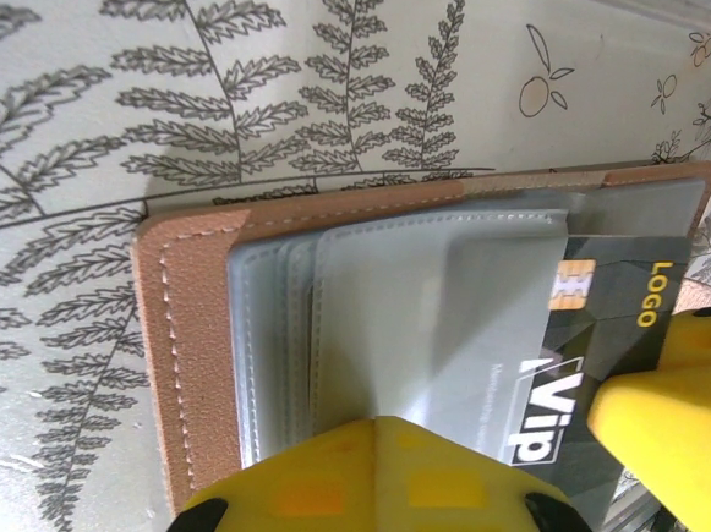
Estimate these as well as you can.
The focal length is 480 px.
[request] For the next grasp on the black credit card at column 607, row 329, shift left or shift right?
[reply] Right.
[request] What advance is still needed to bring the fingertips level with the black credit card at column 607, row 329, in millimetres?
[reply] 19 millimetres.
